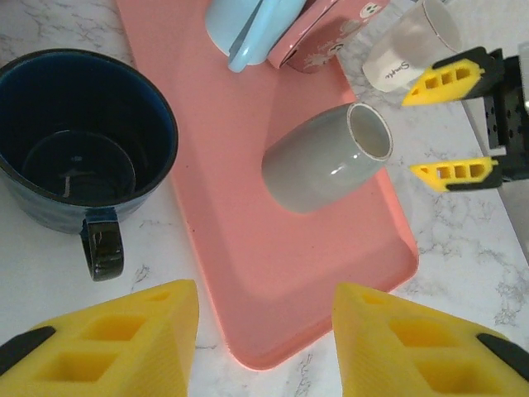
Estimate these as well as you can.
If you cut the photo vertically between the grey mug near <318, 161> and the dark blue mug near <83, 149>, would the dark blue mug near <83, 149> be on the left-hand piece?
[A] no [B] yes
B
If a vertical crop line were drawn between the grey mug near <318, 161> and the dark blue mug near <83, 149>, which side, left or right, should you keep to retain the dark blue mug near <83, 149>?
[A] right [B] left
B
